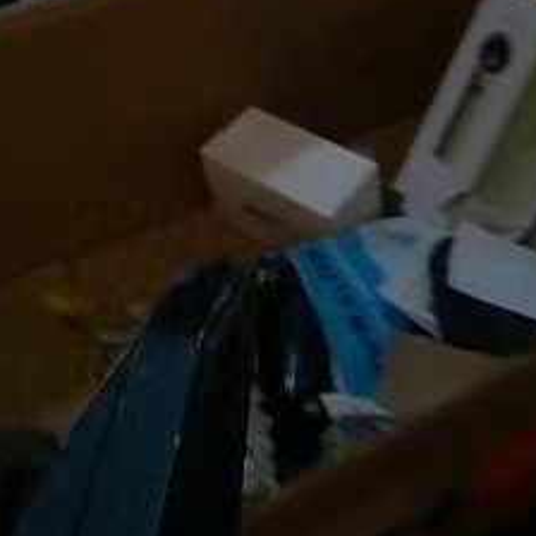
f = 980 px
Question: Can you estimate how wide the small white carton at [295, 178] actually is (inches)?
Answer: That'd be about 3.0 inches.

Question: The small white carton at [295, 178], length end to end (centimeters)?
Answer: Roughly 10.8 centimeters at its longest.

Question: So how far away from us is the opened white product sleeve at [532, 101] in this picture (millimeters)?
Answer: I'd say 521 millimeters.

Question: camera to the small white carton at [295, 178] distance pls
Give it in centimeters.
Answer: About 55.2 centimeters.

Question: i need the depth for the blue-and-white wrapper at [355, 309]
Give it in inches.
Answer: 19.7 inches.

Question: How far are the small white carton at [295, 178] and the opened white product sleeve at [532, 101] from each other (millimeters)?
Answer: approx 139 millimeters

